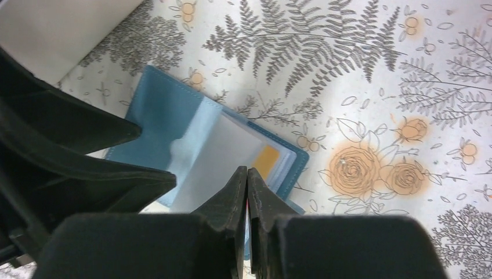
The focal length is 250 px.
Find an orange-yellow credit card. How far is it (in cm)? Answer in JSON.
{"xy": [267, 158], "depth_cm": 18.9}
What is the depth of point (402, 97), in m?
0.20
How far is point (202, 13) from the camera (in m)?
0.21
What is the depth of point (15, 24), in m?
0.16
